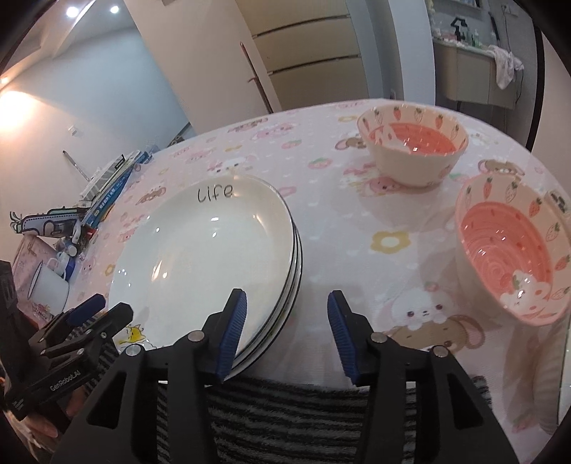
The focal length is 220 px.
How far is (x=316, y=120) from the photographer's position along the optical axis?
353 mm

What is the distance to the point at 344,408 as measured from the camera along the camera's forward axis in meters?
0.095

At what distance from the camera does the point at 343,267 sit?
172mm

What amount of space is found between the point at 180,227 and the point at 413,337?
24.4 centimetres

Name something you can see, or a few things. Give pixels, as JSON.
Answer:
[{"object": "white mug", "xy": [50, 286]}]

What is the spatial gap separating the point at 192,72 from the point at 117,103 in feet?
4.867

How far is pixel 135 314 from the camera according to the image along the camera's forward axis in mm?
168

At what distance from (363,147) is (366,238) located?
0.151m

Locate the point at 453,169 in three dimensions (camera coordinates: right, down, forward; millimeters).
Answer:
(202, -82, 195)

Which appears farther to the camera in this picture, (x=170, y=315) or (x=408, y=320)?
(x=170, y=315)

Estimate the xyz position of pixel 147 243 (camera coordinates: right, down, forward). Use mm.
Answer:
(-153, 5, 211)

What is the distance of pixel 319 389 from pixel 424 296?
100 millimetres

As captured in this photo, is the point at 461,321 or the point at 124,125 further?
the point at 124,125

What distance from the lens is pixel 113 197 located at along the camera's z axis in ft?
1.539

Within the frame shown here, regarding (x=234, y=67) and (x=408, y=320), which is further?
(x=234, y=67)

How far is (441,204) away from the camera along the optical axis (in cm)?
17.5

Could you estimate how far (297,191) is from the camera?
0.245 metres

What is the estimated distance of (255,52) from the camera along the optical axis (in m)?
0.994
